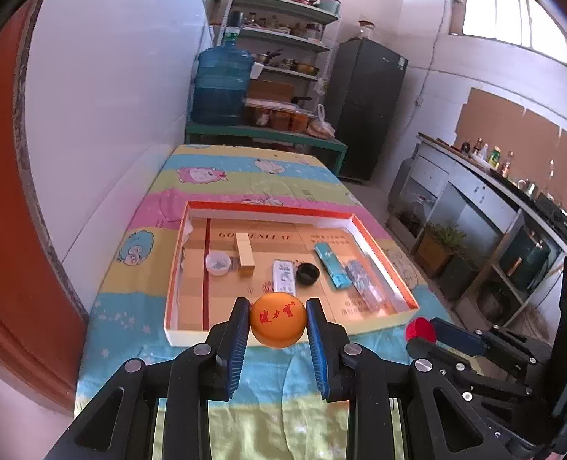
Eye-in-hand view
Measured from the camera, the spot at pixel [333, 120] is 2.00 meters away.
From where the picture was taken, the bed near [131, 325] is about 0.19 meters away.
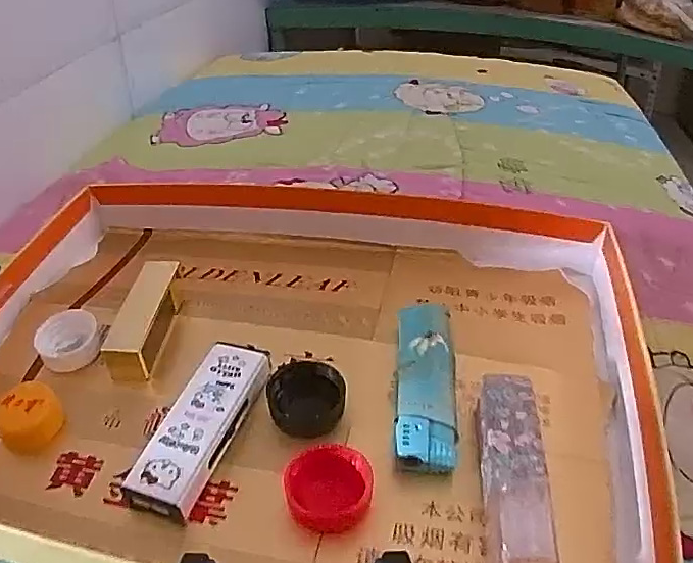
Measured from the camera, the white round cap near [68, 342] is 0.26 meters away.
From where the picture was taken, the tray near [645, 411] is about 0.21 meters away.
